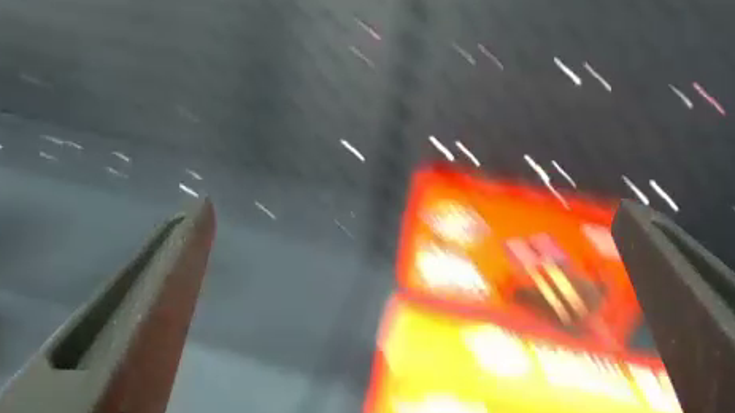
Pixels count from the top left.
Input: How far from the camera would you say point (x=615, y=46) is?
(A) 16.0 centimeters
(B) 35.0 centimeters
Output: B
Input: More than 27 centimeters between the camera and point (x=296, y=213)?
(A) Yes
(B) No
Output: A
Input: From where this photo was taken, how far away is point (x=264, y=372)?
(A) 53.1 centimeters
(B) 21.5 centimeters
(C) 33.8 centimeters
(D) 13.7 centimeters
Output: C
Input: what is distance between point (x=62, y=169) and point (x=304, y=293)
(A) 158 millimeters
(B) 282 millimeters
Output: B
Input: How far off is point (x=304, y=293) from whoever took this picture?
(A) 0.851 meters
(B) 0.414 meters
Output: B
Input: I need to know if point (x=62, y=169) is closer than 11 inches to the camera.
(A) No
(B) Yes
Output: A
